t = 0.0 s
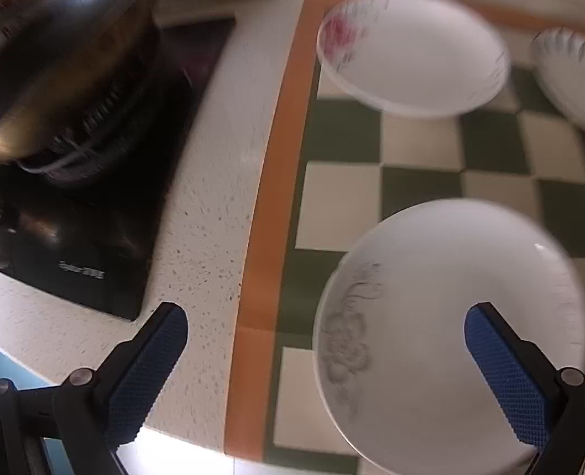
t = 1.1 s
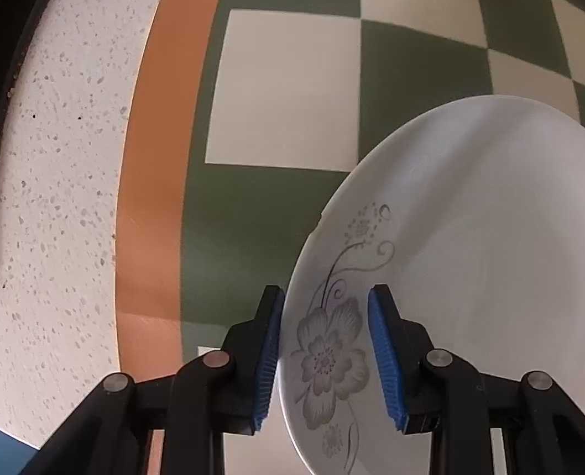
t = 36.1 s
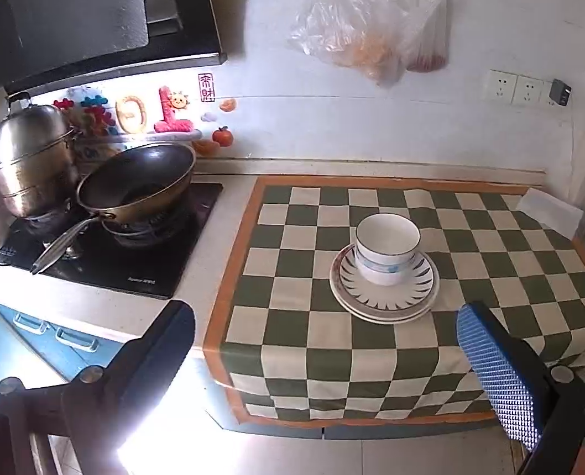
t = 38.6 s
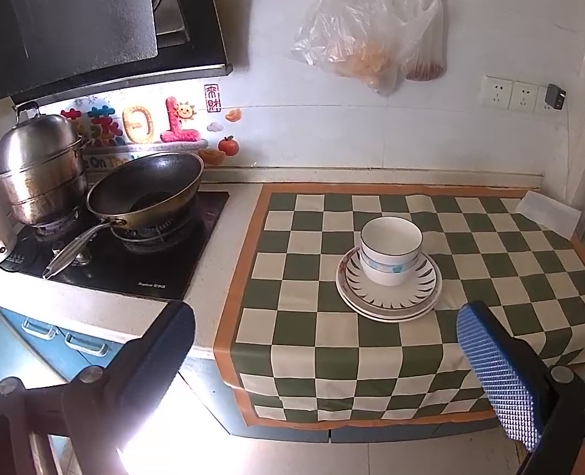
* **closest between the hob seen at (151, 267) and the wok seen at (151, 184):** hob
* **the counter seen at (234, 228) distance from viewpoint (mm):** 842
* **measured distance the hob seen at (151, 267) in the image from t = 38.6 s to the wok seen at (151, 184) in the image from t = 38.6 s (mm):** 248
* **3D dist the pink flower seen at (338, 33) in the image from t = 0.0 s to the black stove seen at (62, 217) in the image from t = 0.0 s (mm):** 380
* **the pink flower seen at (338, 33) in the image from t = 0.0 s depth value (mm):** 329
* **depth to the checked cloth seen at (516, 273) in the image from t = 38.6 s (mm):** 649
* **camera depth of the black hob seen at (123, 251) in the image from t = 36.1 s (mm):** 743
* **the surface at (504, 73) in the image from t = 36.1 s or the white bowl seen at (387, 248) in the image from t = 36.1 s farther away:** surface at (504, 73) in the image from t = 36.1 s
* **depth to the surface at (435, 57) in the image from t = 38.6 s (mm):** 672
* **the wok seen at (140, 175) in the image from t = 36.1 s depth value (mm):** 827
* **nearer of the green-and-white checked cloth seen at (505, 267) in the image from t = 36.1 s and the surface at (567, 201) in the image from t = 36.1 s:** green-and-white checked cloth seen at (505, 267) in the image from t = 36.1 s
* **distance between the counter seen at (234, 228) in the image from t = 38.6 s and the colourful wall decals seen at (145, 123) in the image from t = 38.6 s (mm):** 446
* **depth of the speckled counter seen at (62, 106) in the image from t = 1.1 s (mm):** 143
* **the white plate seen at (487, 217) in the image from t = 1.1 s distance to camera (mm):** 148
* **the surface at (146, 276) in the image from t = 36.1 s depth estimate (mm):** 687
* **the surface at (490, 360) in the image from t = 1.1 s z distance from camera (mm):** 150
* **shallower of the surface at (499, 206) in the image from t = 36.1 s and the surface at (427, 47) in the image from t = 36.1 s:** surface at (427, 47) in the image from t = 36.1 s
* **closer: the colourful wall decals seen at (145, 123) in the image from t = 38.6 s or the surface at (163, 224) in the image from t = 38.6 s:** surface at (163, 224) in the image from t = 38.6 s
